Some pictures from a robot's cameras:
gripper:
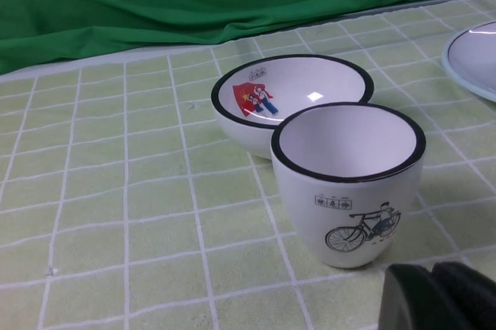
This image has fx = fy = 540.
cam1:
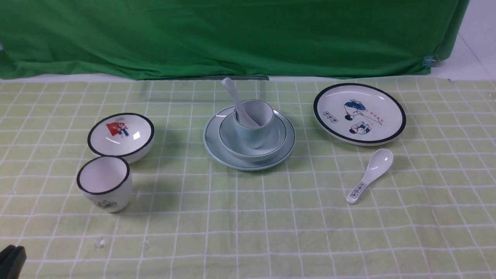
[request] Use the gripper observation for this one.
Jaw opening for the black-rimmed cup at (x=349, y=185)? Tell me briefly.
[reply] Close to 0.069 metres.
